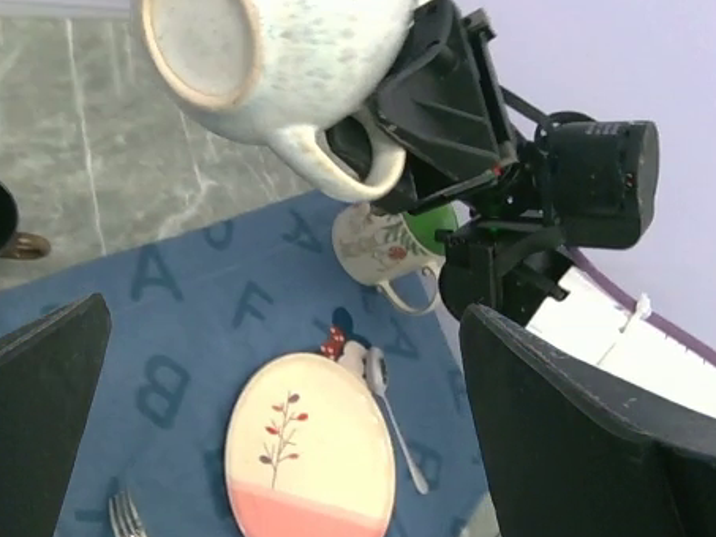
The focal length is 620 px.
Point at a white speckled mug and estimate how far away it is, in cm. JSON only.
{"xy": [274, 0], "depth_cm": 18.7}
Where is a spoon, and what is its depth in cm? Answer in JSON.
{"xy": [376, 376], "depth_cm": 68.5}
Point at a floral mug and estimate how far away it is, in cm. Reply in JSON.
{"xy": [380, 247], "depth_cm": 68.8}
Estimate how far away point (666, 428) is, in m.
0.076
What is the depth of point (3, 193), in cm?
41.4
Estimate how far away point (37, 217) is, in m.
0.512
